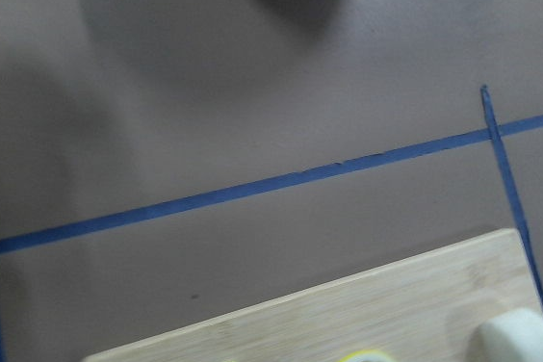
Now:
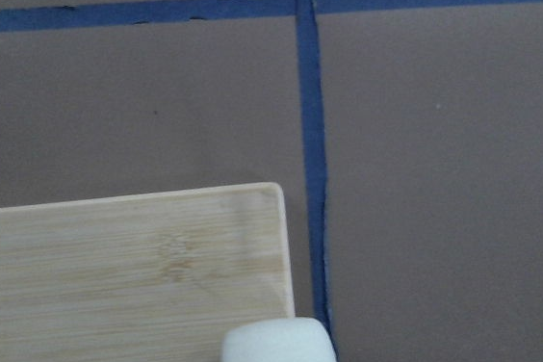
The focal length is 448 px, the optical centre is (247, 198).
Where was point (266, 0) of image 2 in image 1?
[474, 133]
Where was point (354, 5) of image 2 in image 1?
[516, 128]
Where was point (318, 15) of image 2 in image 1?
[502, 137]
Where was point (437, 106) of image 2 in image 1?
out of view
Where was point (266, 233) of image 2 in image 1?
[516, 255]
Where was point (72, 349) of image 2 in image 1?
[441, 334]
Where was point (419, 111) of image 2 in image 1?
out of view
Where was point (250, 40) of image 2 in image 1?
[472, 155]
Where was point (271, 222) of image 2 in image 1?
[517, 249]
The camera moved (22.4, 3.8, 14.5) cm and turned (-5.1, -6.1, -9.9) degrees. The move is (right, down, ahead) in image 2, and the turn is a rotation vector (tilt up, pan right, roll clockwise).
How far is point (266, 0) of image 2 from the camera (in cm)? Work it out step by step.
Same point in image 1: (474, 133)
Lens distortion: small
Without the rotation = (474, 133) rotated by (5.1, 6.1, 9.9) degrees = (553, 134)
Parallax in x = 553 - 266 = 287 px
Pixels from centre = 553 - 247 = 306 px
Depth = (focal length · move right - pixels from centre · move ahead) / parallax = (448 · 22.4 - 306 · 14.5) / 287 = (10035.2 - 4437) / 287 = 5598.2 / 287 = 19.5 cm
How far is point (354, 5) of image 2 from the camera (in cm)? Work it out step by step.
Same point in image 1: (516, 128)
Lens distortion: small
Without the rotation = (516, 128) rotated by (5.1, 6.1, 9.9) degrees = (603, 136)
Parallax in x = 603 - 354 = 249 px
Pixels from centre = 603 - 247 = 356 px
Depth = (focal length · move right - pixels from centre · move ahead) / parallax = (448 · 22.4 - 356 · 14.5) / 249 = (10035.2 - 5162) / 249 = 4873.2 / 249 = 19.6 cm
